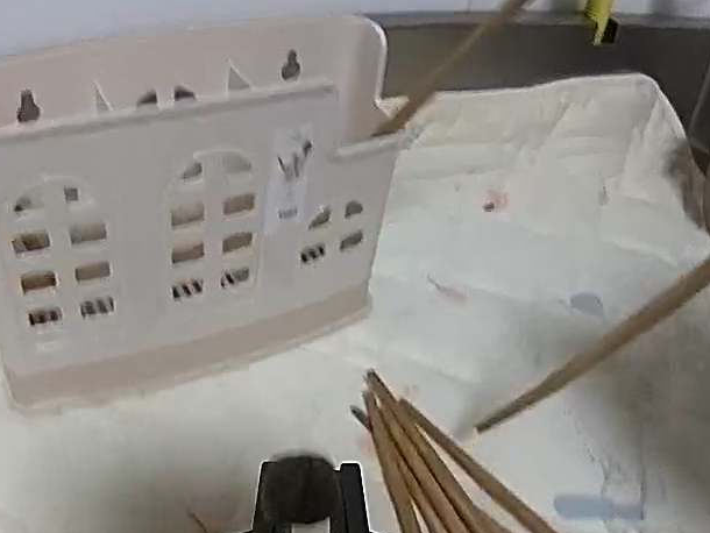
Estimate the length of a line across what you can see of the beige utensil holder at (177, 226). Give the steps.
True size ≈ 15.8 cm
Edge pixels: (149, 31), (222, 369)
Size in pixels = √((222 - 149)² + (369 - 31)²) = 346 px
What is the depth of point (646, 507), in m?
0.294
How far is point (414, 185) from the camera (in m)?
0.460
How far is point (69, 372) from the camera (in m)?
0.303
